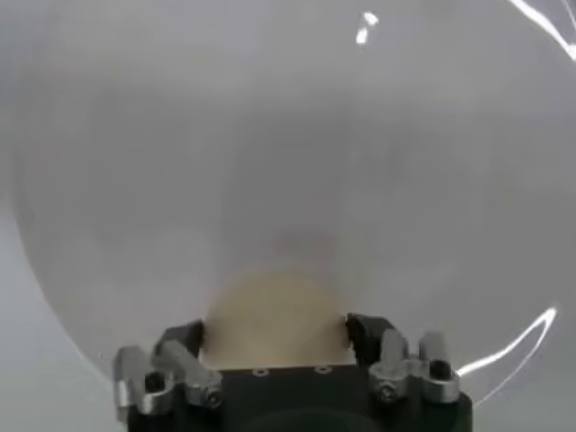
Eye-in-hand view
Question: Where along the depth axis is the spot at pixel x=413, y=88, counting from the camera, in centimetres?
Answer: 25.3 centimetres

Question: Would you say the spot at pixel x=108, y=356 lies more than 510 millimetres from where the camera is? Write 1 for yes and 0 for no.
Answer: 0

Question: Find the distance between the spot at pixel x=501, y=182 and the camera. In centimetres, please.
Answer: 25.8 centimetres

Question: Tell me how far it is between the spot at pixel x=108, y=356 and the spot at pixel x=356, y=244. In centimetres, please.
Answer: 15.1 centimetres

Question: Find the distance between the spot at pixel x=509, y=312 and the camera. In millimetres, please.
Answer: 257 millimetres

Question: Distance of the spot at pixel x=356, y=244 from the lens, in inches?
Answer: 9.8 inches

